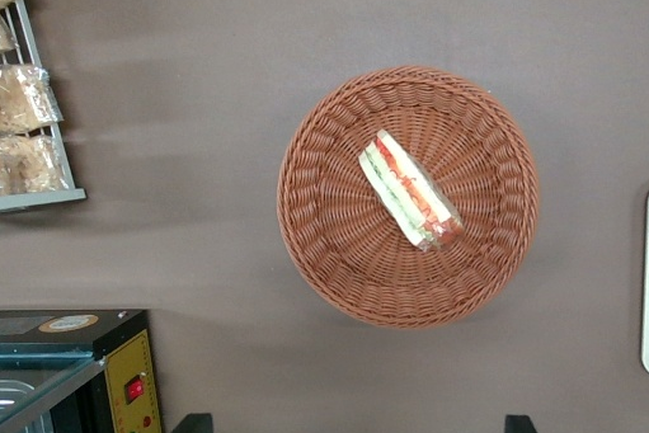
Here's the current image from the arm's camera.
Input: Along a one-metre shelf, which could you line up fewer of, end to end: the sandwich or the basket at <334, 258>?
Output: The basket
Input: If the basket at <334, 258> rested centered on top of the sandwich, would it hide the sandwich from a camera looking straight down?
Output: Yes
